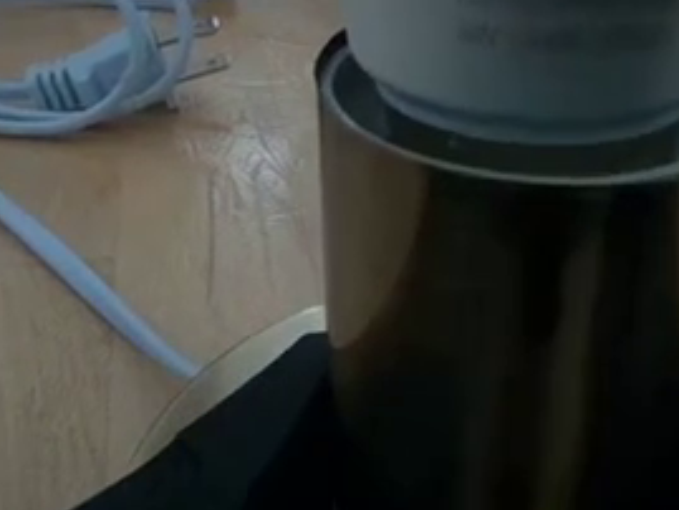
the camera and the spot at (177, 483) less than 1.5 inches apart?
no

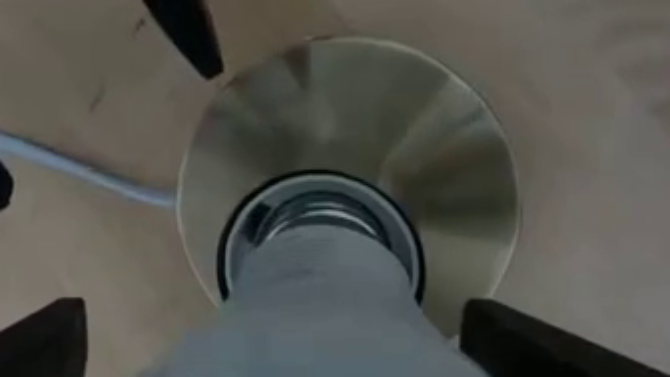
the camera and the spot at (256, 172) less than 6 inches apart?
no

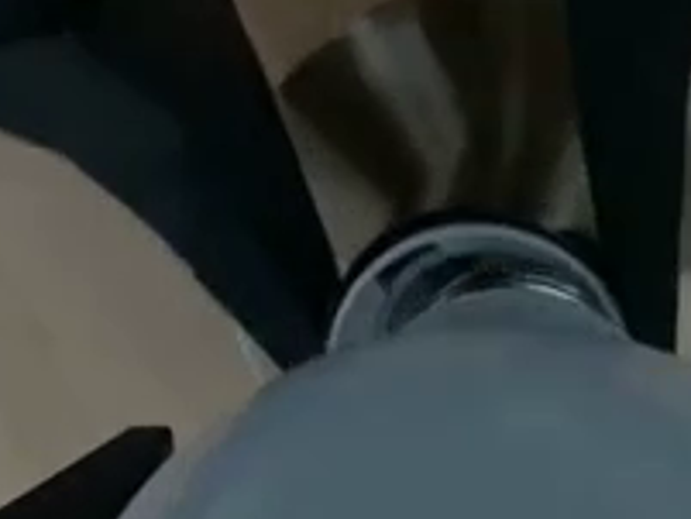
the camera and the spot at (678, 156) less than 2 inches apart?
no

